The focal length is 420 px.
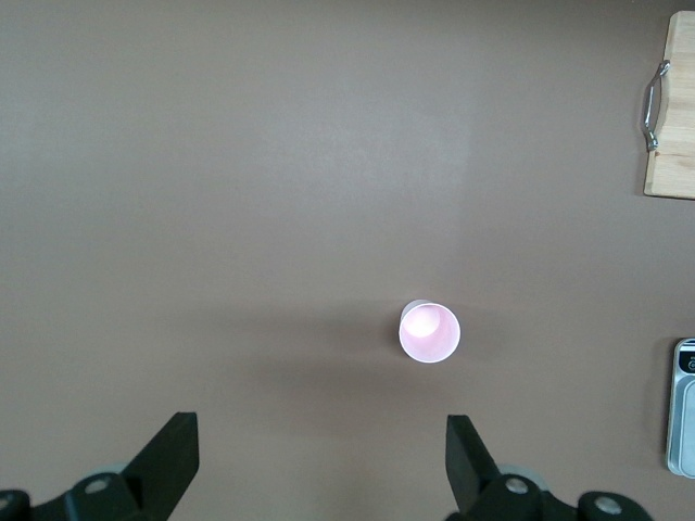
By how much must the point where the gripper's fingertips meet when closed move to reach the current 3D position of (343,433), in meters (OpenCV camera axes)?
(0.000, 0.191, 0.467)

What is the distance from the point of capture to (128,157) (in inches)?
23.07

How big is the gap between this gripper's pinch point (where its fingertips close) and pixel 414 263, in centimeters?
45.1

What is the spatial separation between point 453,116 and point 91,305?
584 millimetres

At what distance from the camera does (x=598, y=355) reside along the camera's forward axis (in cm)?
61.3

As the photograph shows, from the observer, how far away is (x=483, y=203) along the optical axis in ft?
1.93

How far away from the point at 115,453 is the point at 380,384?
42.1cm

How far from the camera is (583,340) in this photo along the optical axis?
0.61m

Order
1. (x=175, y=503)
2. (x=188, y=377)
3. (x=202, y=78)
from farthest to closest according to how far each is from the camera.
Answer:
(x=188, y=377) > (x=202, y=78) > (x=175, y=503)

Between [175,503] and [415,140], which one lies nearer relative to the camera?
[175,503]

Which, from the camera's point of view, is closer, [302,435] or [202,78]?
[202,78]

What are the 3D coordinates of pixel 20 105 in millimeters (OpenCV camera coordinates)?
(-458, -221, 579)

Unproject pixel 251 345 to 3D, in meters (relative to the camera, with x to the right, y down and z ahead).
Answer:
(-0.146, 0.118, 0.617)

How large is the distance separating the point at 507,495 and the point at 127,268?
0.62 m

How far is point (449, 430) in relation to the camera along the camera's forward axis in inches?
5.73

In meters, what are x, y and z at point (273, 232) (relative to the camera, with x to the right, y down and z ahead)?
(-0.110, -0.046, 0.596)

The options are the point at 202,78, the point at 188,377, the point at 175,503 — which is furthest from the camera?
the point at 188,377

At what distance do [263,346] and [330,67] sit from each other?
403mm

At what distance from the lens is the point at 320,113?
0.57 m

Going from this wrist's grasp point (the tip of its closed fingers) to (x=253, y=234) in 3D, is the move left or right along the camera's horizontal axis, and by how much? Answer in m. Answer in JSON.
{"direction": "left", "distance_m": 0.128}

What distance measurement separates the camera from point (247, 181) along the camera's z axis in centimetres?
58.8

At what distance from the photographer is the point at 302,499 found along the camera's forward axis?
646 millimetres

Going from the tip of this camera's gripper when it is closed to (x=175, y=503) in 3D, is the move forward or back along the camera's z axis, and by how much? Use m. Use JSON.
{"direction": "back", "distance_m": 0.035}

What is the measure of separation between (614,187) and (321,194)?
0.41 m

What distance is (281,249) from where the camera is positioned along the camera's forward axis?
599mm

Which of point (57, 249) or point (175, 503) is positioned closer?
point (175, 503)

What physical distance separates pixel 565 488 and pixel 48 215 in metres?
0.87
